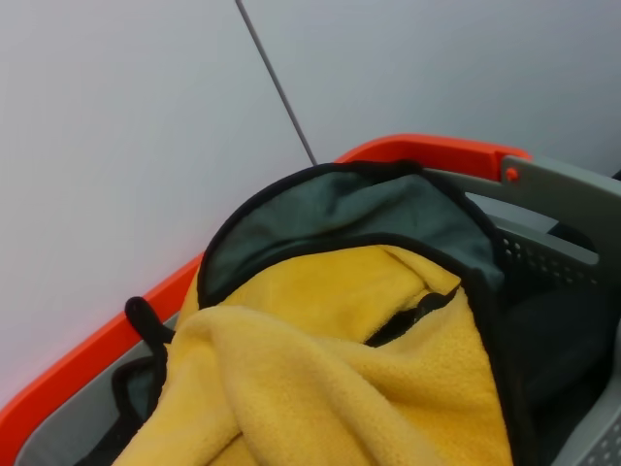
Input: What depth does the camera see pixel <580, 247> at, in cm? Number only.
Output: 36.5
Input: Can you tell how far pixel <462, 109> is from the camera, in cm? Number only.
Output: 55.2
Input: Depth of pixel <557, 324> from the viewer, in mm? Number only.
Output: 278
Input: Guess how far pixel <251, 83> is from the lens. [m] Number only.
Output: 0.460
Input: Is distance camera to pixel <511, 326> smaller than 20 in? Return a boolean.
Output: true
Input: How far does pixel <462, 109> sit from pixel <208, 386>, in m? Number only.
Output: 0.384
